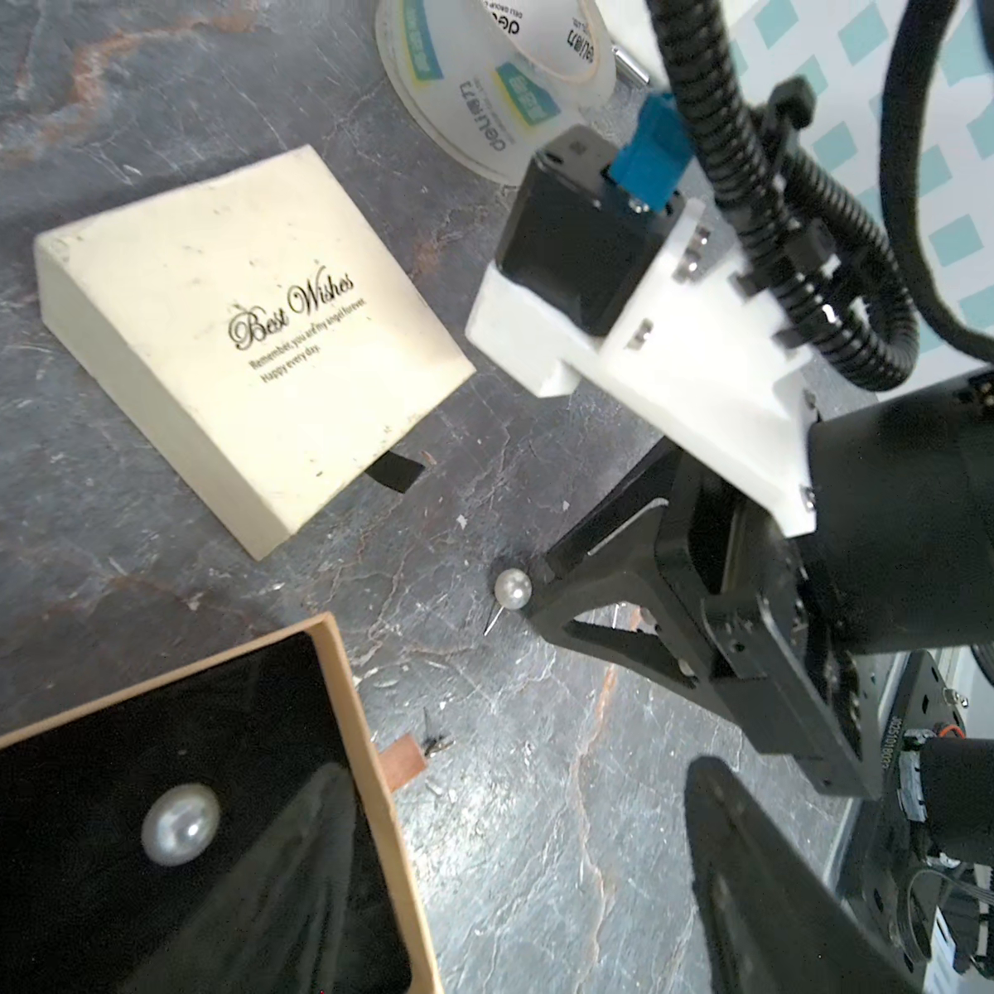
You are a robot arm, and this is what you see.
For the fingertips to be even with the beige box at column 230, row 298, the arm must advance 8.0 cm.
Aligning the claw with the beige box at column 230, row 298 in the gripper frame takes 7.1 cm left and 6.4 cm up.
